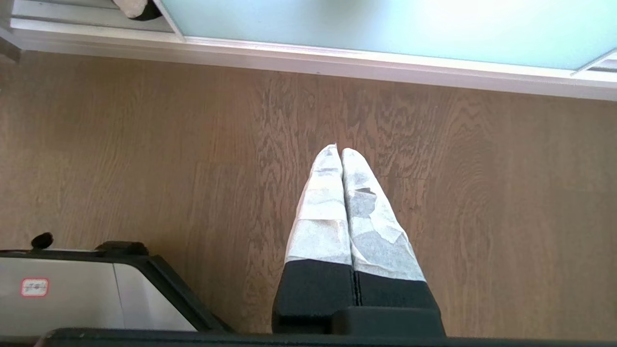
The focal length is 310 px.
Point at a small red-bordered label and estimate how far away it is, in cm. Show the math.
Position in the image: (35, 286)
Opposite edges: (21, 287), (48, 287)
Size in pixels = 48 − 21 = 27 px
Physical size ≈ 3.2 cm
Distance = focal length × physical size / size in pixels = 310 × 3.2 / 27 = 36.7 cm
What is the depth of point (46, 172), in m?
0.66
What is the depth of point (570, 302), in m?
0.67
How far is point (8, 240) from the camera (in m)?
0.63
